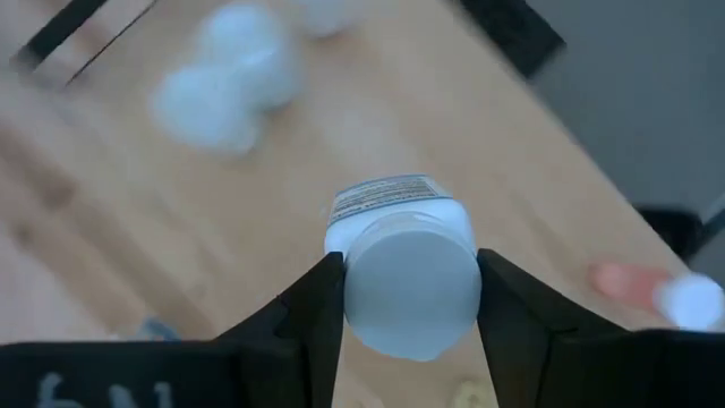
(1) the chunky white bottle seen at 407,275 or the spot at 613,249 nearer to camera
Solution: The chunky white bottle seen at 407,275
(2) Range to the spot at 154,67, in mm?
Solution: 357 mm
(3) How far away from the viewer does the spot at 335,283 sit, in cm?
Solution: 8.7 cm
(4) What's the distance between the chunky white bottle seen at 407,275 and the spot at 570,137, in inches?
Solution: 7.1 in
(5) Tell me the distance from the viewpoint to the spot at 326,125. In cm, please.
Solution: 21.9 cm
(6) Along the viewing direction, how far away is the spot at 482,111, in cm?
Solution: 22.2 cm
